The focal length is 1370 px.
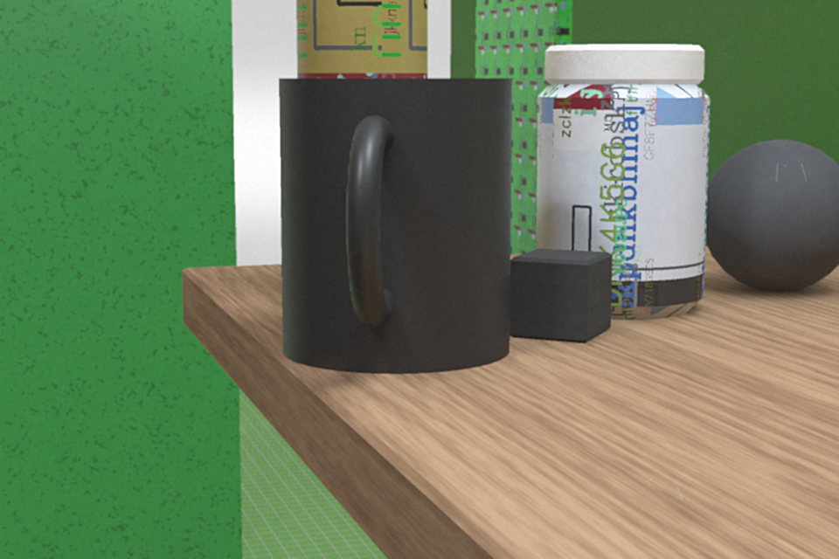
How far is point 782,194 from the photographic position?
57.0 cm

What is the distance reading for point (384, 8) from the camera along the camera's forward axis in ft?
1.742

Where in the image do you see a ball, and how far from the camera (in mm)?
(775, 216), 570 mm

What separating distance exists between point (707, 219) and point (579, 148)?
9.7 centimetres

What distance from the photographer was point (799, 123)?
149.87 inches

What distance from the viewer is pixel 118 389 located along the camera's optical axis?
6.657 feet

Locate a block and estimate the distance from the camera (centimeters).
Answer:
[560, 295], 48.8 centimeters

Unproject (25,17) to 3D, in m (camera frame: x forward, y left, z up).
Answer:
(1.916, 0.551, 0.367)

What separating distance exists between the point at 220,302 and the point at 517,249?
2526mm

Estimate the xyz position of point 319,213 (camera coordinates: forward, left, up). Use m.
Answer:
(0.438, 0.032, 0.021)

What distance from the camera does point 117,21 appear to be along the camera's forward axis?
1.955 metres

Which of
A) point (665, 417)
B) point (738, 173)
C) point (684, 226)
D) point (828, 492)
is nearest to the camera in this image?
point (828, 492)

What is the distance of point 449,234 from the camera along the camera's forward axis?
43.5cm

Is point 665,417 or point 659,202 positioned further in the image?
point 659,202

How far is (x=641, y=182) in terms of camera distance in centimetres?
52.2

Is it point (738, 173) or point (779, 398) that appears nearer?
point (779, 398)

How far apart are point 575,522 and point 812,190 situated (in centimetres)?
32.0

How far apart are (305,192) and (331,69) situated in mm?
108

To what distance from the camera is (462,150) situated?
1.423 ft
